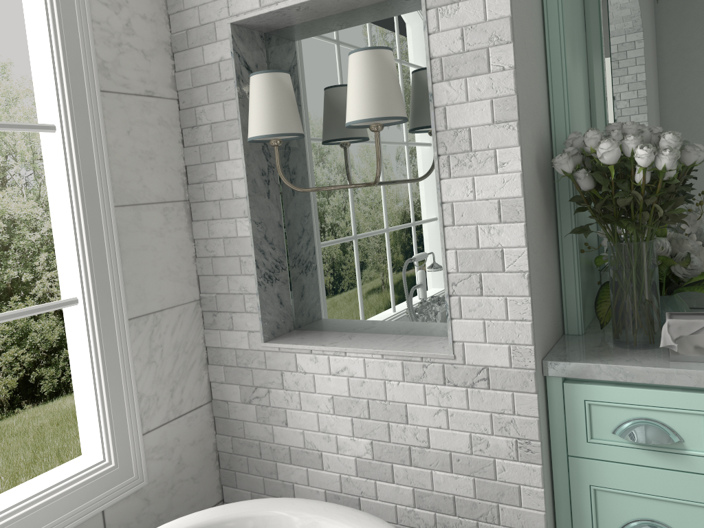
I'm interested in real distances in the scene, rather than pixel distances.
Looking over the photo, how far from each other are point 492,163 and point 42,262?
22.3 feet

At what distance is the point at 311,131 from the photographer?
7.00ft

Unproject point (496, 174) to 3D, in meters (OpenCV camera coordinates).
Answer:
(0.39, -0.17, 1.64)

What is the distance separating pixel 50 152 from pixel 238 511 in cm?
121

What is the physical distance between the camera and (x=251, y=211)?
2.08m

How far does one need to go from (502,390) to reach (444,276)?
1.16ft

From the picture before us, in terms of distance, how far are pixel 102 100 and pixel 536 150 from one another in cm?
134

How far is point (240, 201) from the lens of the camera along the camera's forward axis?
6.87ft

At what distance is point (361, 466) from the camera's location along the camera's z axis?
6.46ft

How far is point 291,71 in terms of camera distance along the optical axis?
215cm

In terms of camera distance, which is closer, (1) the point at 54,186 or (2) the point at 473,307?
(2) the point at 473,307

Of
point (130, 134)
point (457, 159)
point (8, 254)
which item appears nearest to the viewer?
point (457, 159)

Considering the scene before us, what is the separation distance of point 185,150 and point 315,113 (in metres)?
0.50

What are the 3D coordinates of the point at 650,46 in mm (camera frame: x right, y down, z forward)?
(1038, -667, 2118)

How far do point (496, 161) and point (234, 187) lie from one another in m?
0.92

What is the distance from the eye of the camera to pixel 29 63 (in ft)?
23.2

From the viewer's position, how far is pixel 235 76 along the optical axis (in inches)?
80.3

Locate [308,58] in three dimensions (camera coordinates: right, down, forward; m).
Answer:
(-0.15, -0.62, 2.11)

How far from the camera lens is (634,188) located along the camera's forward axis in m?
1.65

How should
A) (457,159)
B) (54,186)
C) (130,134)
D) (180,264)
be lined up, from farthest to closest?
(180,264) → (130,134) → (54,186) → (457,159)

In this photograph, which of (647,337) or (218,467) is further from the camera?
(218,467)

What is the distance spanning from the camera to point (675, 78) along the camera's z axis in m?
2.09

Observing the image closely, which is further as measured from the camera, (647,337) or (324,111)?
(324,111)
